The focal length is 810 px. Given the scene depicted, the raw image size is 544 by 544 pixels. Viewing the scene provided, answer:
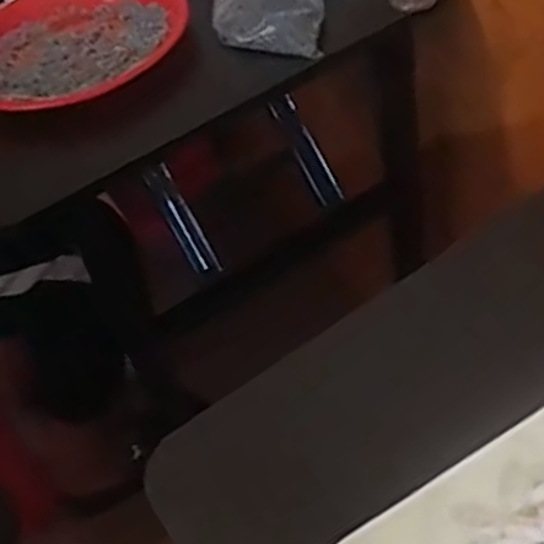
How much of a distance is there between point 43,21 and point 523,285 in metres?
0.612

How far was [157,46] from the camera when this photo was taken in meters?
0.787

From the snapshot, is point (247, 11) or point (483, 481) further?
point (247, 11)

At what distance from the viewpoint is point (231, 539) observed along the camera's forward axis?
560 millimetres

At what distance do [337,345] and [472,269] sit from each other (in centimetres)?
11.1

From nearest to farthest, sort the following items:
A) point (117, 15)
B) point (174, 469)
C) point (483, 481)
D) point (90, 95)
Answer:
point (483, 481)
point (174, 469)
point (90, 95)
point (117, 15)

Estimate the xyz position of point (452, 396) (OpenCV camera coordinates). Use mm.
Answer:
(131, 90, 600)

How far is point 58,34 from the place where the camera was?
33.63 inches

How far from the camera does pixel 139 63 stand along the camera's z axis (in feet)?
2.527

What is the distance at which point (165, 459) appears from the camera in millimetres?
508

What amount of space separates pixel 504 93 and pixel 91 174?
46.9cm

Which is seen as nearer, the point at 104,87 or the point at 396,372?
the point at 396,372

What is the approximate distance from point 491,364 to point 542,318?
1.95 inches

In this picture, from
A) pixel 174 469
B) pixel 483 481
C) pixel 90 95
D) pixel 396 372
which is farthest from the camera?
pixel 90 95

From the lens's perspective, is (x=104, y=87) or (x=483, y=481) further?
(x=104, y=87)

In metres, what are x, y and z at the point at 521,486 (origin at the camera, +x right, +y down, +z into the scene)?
(0.126, 0.108, 0.421)

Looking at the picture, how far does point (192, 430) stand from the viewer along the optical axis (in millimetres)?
506

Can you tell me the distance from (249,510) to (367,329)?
14.4cm

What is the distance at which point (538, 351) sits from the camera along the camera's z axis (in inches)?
24.02

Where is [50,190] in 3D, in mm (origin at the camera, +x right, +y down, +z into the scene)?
(-184, -68, 674)

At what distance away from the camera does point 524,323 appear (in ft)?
1.953

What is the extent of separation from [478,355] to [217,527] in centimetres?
21.8

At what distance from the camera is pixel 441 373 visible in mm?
589
